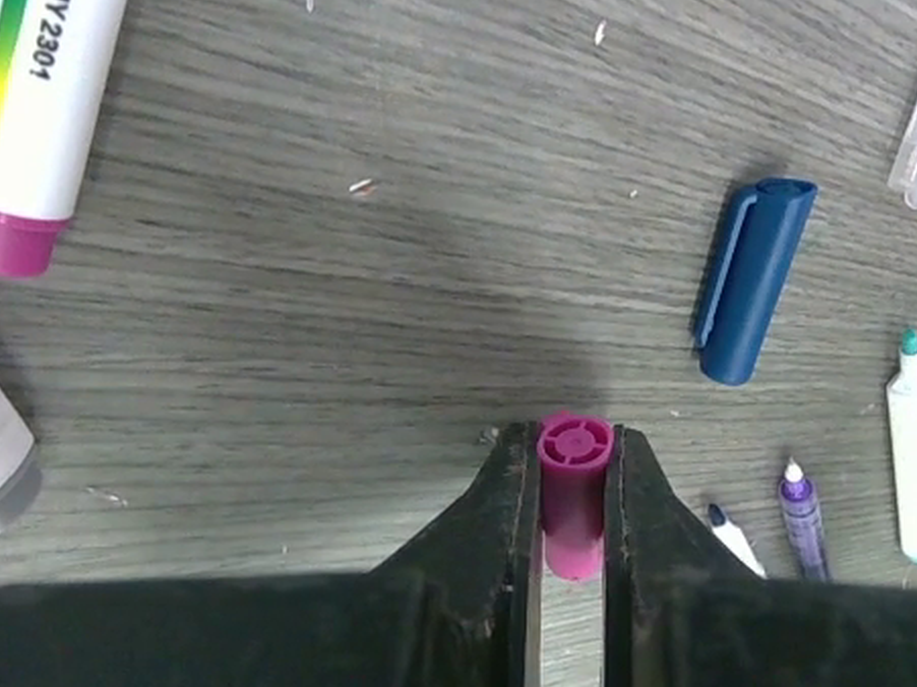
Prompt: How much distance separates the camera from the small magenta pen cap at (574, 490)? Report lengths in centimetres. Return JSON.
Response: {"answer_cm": 13.0}

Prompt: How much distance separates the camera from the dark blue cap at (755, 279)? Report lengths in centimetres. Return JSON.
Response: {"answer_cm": 15.0}

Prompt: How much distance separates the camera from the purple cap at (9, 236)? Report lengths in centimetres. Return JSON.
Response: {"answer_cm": 8.2}

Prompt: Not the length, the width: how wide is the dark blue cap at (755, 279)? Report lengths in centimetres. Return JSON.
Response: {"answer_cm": 1.5}

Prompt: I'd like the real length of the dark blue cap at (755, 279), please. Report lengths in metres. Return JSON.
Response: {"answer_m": 0.041}

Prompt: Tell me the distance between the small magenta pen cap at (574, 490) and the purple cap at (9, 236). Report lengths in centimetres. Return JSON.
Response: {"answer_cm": 8.3}

